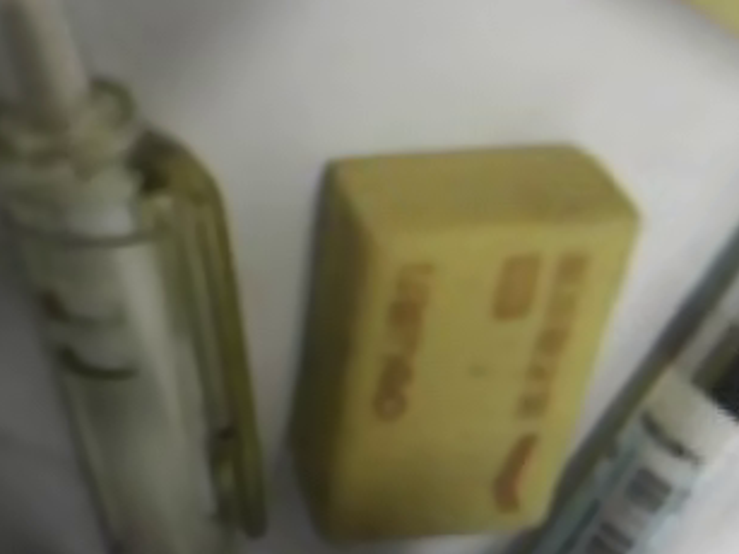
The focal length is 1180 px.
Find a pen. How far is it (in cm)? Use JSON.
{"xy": [150, 540], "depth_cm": 9.9}
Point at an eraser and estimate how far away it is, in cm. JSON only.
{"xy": [458, 336], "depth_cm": 8.7}
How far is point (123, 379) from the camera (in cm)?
8.8
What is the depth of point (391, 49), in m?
0.084
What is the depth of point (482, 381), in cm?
9.1
